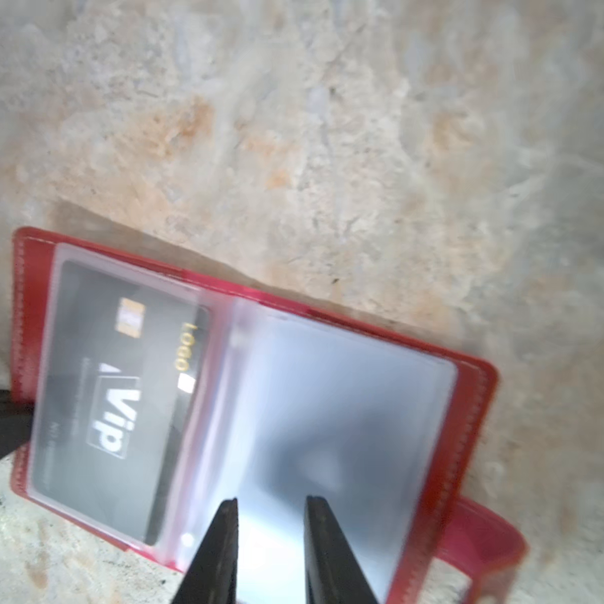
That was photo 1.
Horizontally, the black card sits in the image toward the left.
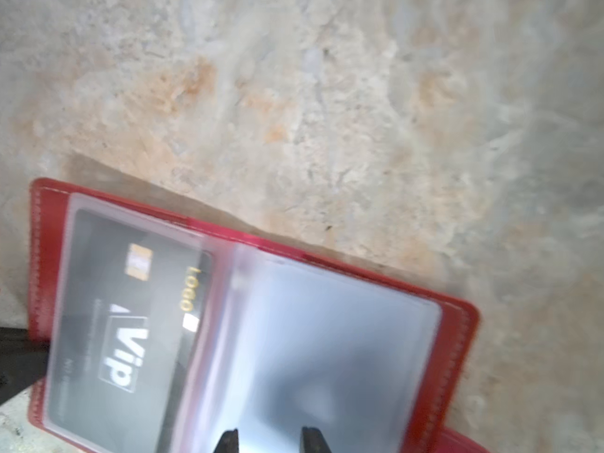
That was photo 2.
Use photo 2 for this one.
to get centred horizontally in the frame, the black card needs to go right.
